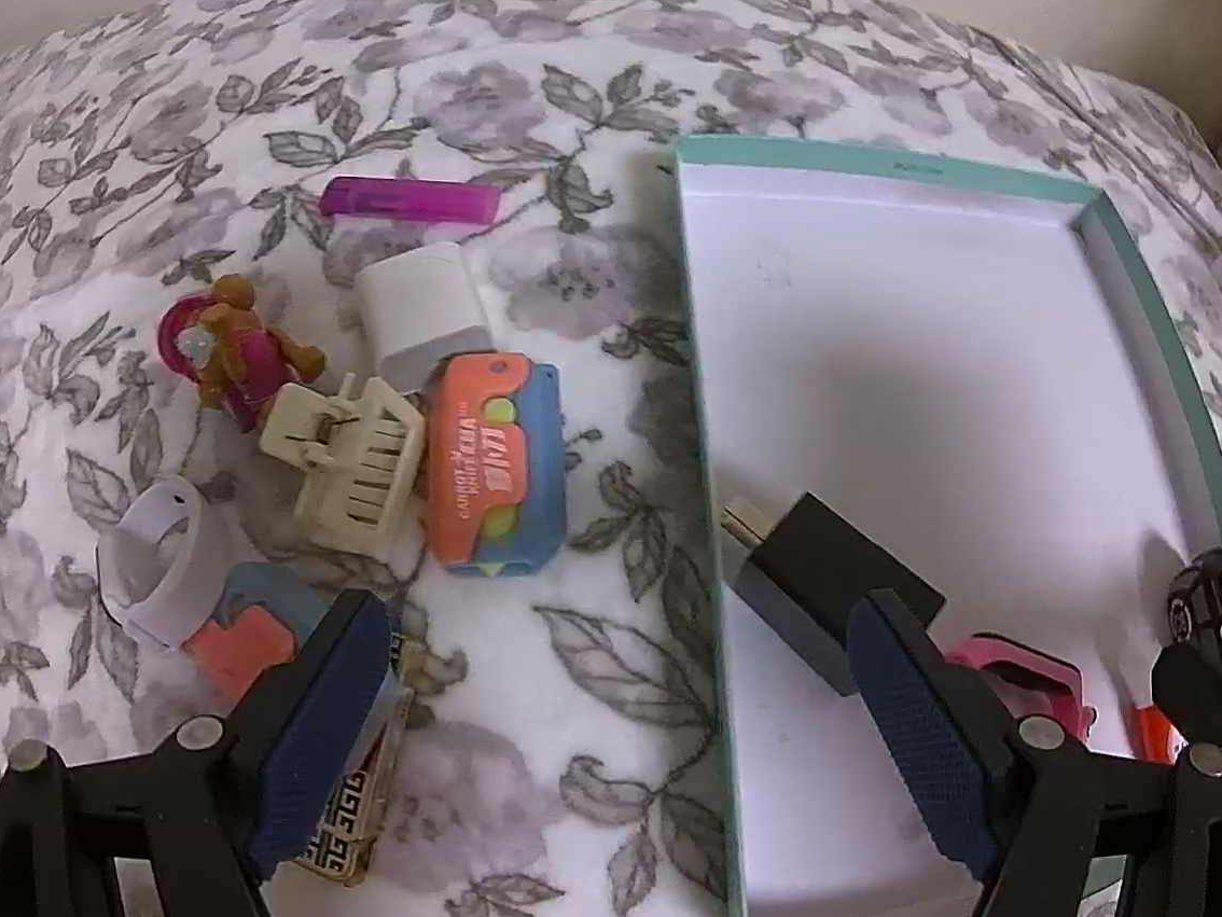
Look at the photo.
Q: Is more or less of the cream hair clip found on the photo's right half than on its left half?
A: less
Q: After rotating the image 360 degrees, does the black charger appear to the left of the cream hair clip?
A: no
